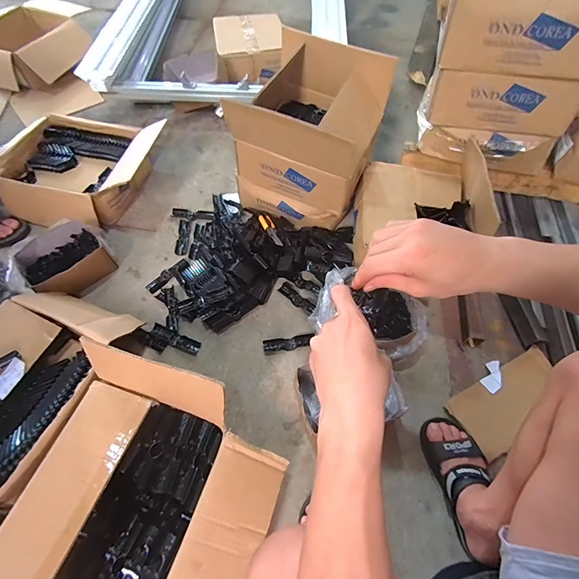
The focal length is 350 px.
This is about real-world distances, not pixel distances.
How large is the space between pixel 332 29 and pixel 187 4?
928 millimetres

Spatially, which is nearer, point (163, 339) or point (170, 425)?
point (170, 425)

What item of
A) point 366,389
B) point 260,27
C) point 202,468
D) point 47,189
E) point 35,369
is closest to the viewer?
point 366,389

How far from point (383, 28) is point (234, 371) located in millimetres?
1776

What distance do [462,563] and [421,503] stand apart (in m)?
0.105

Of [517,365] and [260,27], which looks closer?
[517,365]

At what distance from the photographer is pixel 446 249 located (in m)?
0.341

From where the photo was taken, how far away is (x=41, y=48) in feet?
4.244

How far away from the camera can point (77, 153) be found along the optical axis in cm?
108.7

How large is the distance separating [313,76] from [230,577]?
1.089 meters

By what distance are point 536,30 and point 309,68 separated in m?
0.486

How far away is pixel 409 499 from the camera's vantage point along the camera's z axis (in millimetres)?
695

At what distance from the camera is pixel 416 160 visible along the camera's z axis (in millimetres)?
1005

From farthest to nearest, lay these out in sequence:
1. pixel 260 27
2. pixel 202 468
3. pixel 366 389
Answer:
pixel 260 27 > pixel 202 468 > pixel 366 389

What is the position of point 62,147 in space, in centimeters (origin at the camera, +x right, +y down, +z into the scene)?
(-70.8, -44.4, 109.1)

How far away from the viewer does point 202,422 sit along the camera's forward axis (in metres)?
0.666

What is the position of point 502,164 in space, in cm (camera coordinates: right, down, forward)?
(56.4, -33.1, 92.7)

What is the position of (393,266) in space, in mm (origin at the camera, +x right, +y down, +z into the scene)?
(104, -23, 349)

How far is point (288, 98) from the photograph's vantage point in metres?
0.989

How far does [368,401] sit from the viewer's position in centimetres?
30.4

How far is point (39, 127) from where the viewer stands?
109.5 centimetres

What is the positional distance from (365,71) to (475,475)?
36.01 inches
